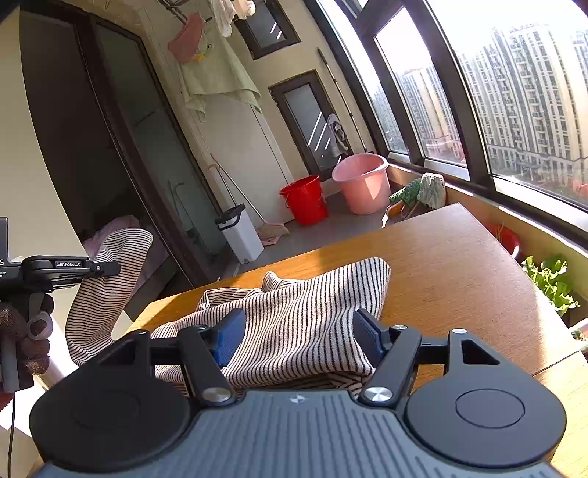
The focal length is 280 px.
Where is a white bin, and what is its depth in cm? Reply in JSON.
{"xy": [235, 224], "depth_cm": 189.5}
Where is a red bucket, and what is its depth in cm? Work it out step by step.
Pixel: (305, 199)
Edge pixels: (289, 208), (322, 195)
Size in the image = √((322 − 289)² + (208 − 195)²) = 35 px
Physical size ≈ 27.8 cm
Depth = focal length × physical size ÷ size in the image = 280 × 27.8 ÷ 35 = 222.4 cm
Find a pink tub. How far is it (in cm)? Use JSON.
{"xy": [372, 198], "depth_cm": 180.4}
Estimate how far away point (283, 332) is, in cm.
20.3
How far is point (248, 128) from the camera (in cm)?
214.4
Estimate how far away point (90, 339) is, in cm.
26.8
